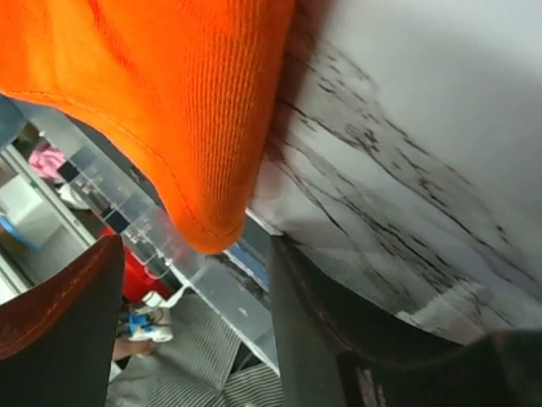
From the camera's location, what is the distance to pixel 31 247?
2.136m

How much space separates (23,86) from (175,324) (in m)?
1.014

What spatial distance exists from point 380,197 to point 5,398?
0.197 feet

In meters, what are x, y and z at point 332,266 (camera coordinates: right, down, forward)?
(0.015, 0.015, 0.132)

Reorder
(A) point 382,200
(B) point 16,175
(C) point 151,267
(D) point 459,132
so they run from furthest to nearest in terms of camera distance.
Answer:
1. (B) point 16,175
2. (C) point 151,267
3. (A) point 382,200
4. (D) point 459,132

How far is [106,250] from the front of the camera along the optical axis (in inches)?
5.12

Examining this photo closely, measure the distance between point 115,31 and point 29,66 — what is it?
48 mm

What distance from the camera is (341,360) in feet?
0.222

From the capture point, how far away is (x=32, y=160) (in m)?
2.104

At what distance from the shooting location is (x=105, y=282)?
0.394 ft

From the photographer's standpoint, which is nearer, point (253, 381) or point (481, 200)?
point (481, 200)

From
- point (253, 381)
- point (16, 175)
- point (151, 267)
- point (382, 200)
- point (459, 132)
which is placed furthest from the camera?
point (16, 175)

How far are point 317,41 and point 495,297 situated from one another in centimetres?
4.6

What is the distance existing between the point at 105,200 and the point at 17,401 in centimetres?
79.3

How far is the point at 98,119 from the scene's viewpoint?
0.142 meters

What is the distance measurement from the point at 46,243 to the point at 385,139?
2.296 metres

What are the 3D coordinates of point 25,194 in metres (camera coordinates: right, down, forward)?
(-1.045, -0.035, 2.114)

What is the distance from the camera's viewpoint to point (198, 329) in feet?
3.590

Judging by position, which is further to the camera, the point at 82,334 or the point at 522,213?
the point at 82,334

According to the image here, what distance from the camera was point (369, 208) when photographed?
0.290ft

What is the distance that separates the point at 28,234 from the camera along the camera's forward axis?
6.875 ft

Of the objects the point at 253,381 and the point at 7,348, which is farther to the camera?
the point at 253,381

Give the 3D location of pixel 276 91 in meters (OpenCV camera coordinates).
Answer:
(0.001, -0.017, 0.080)
